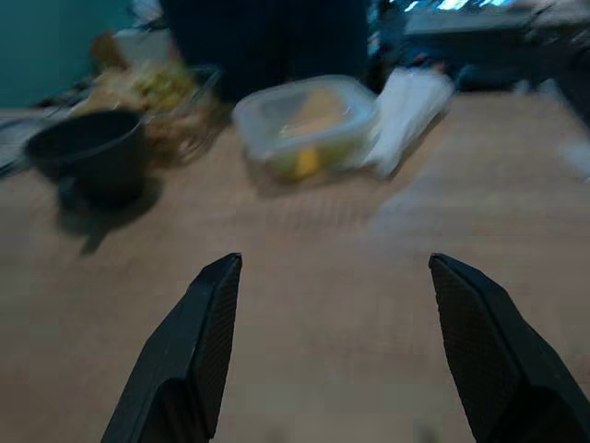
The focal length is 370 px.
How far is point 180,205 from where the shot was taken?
0.324 m

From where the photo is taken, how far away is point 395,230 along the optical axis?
25.3cm

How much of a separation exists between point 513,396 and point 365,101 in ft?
1.011

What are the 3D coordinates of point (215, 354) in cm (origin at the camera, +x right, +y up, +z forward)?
(-1.7, -2.9, 7.7)

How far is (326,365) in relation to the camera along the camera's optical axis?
17.9cm

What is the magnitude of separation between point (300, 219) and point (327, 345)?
11.3 centimetres

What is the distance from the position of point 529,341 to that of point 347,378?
0.116 m

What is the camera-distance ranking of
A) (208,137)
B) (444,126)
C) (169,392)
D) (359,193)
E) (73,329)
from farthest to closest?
1. (208,137)
2. (444,126)
3. (359,193)
4. (73,329)
5. (169,392)

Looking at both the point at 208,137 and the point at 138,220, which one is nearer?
the point at 138,220

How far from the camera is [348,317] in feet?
0.658

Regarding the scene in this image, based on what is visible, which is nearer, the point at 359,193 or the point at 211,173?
the point at 359,193

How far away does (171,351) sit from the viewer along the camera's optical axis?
0.068 meters

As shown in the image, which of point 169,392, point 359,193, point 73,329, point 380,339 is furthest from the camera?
point 359,193

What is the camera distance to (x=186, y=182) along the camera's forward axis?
0.353 meters

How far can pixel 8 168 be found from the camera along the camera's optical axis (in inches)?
16.37

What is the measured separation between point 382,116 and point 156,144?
0.720 feet

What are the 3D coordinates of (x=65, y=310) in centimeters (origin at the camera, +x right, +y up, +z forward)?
(-14.9, -6.1, 24.1)

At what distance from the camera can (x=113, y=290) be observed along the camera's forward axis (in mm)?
250

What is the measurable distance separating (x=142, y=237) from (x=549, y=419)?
28.5 cm

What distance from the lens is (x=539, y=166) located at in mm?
287

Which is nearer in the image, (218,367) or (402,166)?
(218,367)

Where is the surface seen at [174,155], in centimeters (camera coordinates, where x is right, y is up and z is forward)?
(-12.3, 6.2, 38.0)

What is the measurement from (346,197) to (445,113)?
0.169 meters
